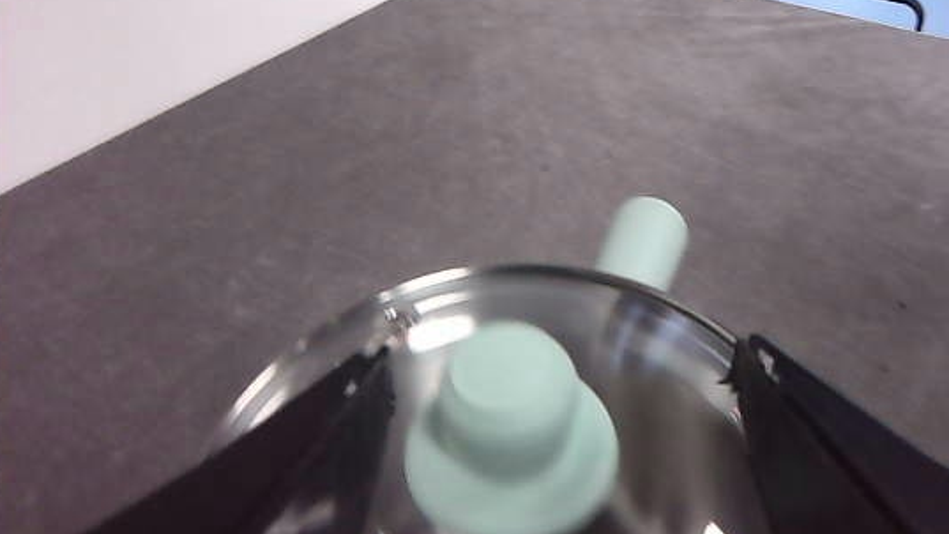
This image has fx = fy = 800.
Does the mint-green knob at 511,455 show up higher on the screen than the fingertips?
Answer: no
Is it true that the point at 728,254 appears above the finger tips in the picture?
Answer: yes
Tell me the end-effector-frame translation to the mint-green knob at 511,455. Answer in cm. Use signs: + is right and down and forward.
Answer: (-1.3, 4.7, 3.6)
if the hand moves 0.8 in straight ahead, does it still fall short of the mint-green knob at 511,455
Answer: yes
